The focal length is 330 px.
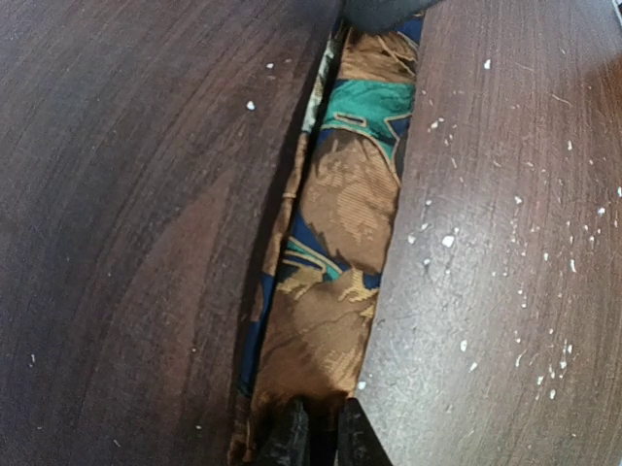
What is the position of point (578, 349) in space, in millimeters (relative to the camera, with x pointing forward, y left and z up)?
(119, -127, -52)

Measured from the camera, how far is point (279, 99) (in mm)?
118

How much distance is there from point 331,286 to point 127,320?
0.071 meters

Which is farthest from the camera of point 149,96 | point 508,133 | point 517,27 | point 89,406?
point 517,27

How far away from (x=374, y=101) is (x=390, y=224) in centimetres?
5.0

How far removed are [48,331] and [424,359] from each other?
0.140 m

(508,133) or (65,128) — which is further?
(508,133)

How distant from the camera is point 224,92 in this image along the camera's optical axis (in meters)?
0.116

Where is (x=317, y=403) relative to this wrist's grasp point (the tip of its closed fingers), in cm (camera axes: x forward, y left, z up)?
(0.5, 0.2, 0.1)

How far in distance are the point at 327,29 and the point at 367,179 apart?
78mm

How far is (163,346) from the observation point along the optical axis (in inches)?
3.82

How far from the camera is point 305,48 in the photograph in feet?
0.409

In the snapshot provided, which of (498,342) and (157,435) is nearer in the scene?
(157,435)

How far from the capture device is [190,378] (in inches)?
3.79

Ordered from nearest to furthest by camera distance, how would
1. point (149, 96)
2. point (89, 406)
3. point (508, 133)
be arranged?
point (89, 406)
point (149, 96)
point (508, 133)

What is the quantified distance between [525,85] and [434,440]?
181mm

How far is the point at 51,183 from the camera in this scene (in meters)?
0.099

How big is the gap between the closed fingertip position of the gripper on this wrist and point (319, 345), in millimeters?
22

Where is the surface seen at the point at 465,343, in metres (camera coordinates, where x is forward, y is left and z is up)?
(0.112, -0.055, -0.038)

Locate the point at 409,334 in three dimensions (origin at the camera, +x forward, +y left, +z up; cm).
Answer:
(10.9, -3.2, -3.2)

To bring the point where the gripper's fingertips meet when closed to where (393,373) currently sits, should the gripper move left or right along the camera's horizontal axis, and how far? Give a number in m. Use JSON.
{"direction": "right", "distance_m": 0.025}

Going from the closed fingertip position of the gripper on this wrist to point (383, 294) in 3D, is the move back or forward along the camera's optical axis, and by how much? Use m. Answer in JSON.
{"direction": "forward", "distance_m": 0.017}

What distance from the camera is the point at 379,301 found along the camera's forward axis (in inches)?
4.32

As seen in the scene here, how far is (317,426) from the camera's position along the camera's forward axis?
0.310 feet

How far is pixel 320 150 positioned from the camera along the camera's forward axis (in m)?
0.113

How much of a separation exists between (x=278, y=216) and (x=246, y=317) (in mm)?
35

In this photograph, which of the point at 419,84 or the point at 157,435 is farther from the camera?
the point at 419,84
